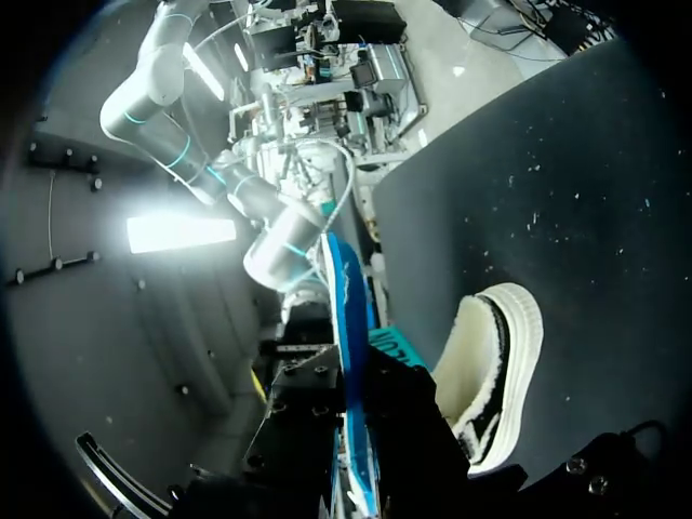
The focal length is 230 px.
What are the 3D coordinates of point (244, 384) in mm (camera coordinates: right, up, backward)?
(-2028, -2118, -3416)

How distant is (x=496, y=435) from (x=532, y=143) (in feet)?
0.862

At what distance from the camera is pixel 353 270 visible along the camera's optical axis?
100mm

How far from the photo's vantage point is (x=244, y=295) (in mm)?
5253

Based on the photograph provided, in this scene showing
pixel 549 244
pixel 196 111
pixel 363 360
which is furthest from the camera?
pixel 196 111

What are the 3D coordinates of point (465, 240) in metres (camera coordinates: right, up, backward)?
(0.124, 0.031, -0.238)

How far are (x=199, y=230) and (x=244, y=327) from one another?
3.121 m

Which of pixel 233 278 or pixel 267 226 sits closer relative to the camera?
pixel 267 226

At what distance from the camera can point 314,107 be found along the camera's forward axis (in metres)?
3.230

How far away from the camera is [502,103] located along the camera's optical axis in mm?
115

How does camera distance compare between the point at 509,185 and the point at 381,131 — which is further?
the point at 381,131

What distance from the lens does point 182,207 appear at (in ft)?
9.420

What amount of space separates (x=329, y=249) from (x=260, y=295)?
6.576m

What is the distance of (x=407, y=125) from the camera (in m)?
1.596

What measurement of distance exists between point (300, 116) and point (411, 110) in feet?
9.244

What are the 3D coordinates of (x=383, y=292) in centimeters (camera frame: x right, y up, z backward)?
(16.5, -14.9, -139.0)

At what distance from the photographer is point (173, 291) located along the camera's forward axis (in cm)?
234.1

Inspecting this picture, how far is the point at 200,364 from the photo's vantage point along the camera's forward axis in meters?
2.459

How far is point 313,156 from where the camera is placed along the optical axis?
4.502 metres

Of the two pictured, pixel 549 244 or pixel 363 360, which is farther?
pixel 549 244

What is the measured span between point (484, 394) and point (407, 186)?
0.337 meters

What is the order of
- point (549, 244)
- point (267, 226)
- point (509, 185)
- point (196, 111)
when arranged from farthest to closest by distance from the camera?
point (196, 111) → point (267, 226) → point (509, 185) → point (549, 244)

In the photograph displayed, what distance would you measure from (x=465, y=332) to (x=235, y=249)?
231.95 inches
